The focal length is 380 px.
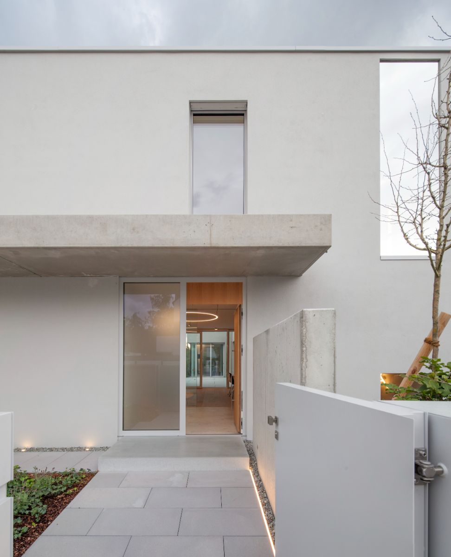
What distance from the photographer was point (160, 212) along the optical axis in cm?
632

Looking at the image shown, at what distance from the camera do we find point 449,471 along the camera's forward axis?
3.39 ft

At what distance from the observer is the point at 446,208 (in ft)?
19.0

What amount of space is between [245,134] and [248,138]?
378 millimetres

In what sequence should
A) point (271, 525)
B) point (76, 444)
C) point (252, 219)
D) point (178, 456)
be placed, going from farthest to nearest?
point (76, 444), point (178, 456), point (252, 219), point (271, 525)

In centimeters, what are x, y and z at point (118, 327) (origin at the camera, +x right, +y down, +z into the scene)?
(-178, 80, 635)

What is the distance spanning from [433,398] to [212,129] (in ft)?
18.6

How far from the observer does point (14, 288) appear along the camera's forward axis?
6383mm

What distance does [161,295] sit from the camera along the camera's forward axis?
258 inches

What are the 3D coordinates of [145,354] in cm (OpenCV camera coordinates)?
(-133, 128, 641)

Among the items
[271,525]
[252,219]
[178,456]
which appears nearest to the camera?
[271,525]

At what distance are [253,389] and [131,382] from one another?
2037 millimetres

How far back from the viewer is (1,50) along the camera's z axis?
6.38 metres

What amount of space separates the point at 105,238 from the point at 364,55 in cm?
532

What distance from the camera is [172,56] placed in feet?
21.1

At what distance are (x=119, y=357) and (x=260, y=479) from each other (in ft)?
9.71

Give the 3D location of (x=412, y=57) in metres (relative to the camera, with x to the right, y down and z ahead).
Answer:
(3.11, -3.67, 6.39)

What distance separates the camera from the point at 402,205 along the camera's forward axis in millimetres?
6184

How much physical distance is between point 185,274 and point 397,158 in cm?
396

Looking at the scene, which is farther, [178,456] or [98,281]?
[98,281]

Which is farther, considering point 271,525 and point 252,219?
point 252,219

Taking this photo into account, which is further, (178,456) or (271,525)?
(178,456)

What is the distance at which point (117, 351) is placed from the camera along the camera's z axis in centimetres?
628
